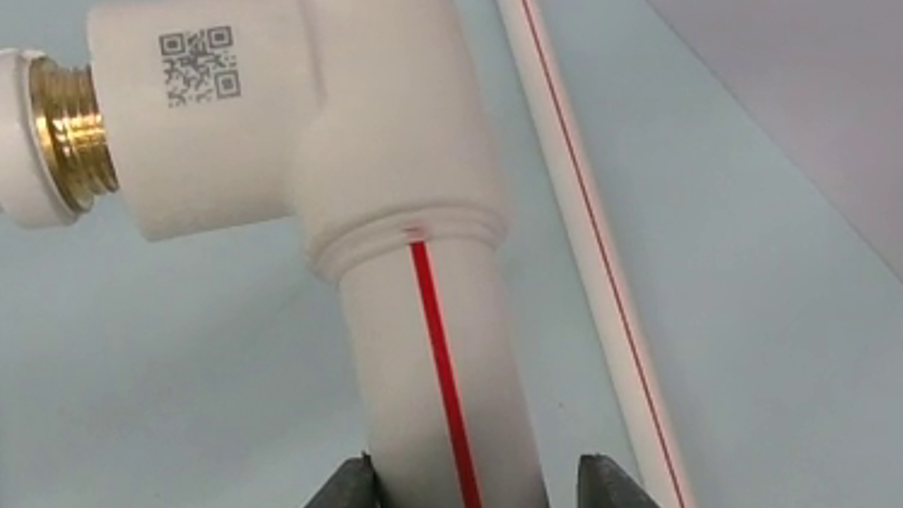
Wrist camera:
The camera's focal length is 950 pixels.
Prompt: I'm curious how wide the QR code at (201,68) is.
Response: 1.1 cm.

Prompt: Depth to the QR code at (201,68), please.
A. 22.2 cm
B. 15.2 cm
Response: B.

